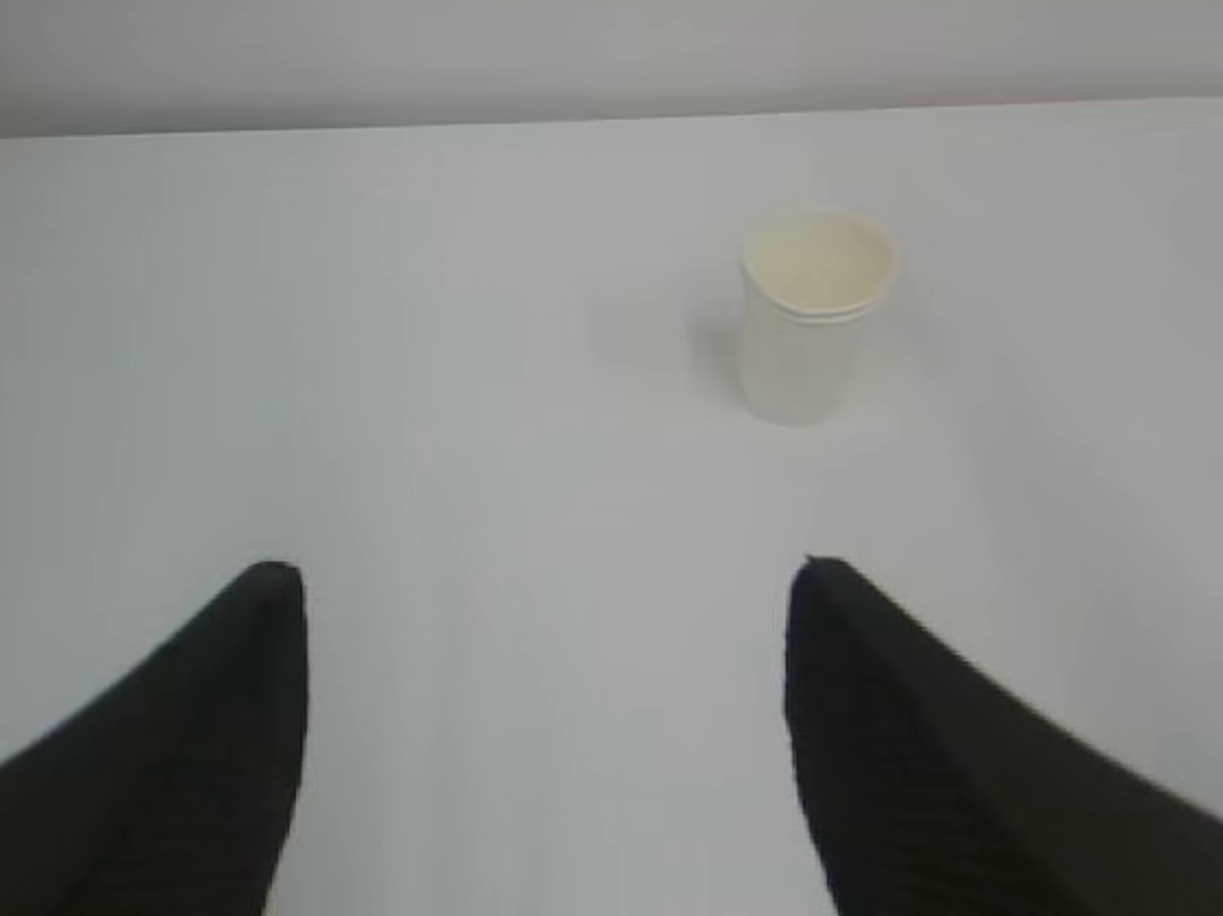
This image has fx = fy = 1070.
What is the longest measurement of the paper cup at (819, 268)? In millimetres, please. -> About 102 mm.
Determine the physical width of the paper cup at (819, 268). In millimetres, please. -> About 55 mm.
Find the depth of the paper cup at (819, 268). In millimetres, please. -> About 518 mm.
